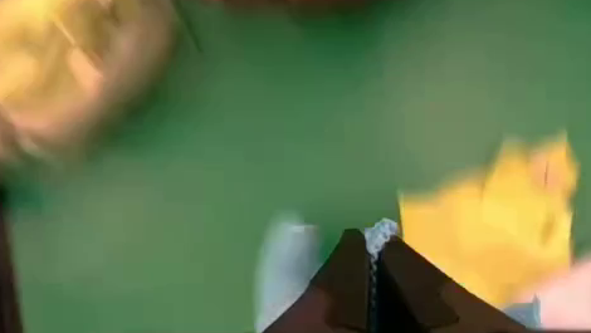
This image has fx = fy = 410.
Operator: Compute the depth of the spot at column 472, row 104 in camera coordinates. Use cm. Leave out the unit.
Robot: 31.7
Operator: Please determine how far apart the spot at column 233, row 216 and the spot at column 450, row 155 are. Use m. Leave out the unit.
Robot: 0.191
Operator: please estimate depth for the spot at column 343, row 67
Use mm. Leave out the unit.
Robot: 353
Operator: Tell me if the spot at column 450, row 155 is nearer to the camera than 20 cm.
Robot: No
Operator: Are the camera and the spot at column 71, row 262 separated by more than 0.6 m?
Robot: No
